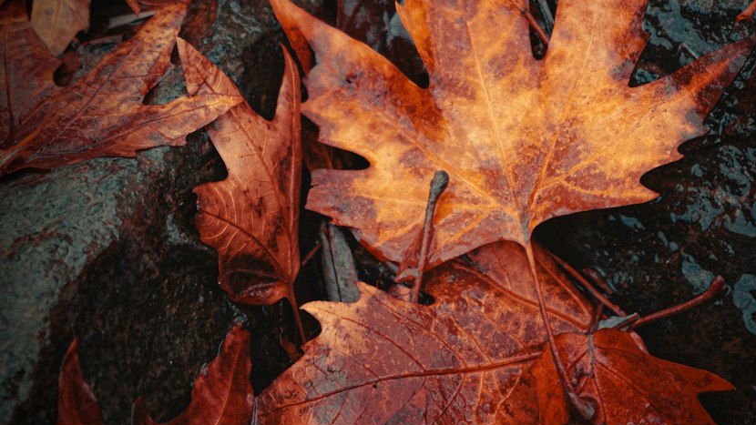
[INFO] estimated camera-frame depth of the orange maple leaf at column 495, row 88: 32.1 cm.
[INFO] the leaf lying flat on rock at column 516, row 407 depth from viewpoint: 31.4 cm.
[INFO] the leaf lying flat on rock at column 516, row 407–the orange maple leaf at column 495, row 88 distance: 10.4 cm.
